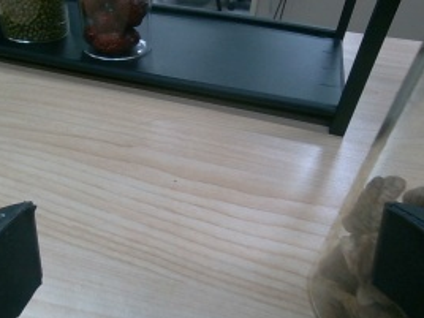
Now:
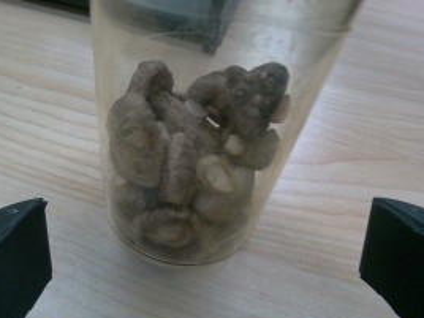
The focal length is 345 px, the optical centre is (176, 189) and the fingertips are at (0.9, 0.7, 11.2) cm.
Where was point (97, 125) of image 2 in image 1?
[269, 221]
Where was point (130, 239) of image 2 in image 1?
out of view
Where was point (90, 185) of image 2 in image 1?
[290, 292]
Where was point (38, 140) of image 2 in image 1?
[217, 240]
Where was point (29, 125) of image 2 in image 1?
[201, 223]
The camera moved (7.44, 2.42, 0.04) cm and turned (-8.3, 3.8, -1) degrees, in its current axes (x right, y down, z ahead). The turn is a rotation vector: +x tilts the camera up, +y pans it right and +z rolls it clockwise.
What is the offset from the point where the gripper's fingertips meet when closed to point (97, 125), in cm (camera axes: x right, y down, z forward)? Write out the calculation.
Match in image 1: (269, 221)
Lens distortion: small
Without the rotation = (269, 221) rotated by (8.3, -3.8, 1) degrees = (244, 172)
Disparity in x = 244 - 97 = 147 px
Pixels from centre = 244 - 176 = 68 px
Depth = (focal length * move right - pixels from centre * move ahead) / disparity = (345 * 7.44 - 68 * 0.04) / 147 = (2566.8 - 2.72) / 147 = 2564.08 / 147 = 17.4 cm
Right of the camera = (x - centre x) * depth / focal length = (97 - 176) * 17.4 / 345 = -4.0 cm
Down from the camera = (y - centre y) * depth / focal length = (125 - 189) * 17.4 / 345 = -3.2 cm
From the fingertips = (right, down, depth) - fingertips = (-4.0, -3.2, 17.4) - (0.9, 0.7, 11.2) = (-4.9, -3.9, 6.2) cm
If I closed now, would that point be between the fingertips? no
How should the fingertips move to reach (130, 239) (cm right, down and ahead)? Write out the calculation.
Match in image 1: out of view, so can't triangulate
Depth by eye ≈ 12.7 cm
Right of the camera = (x - centre x) * depth / focal length = (130 - 176) * 12.7 / 345 = -1.7 cm
Down from the camera = (y - centre y) * depth / focal length = (239 - 189) * 12.7 / 345 = 1.8 cm
From the fingertips = (right, down, depth) - fingertips = (-1.7, 1.8, 12.7) - (0.9, 0.7, 11.2) = (-2.6, 1.1, 1.5) cm
If I closed now, would that point be between the fingertips? maybe
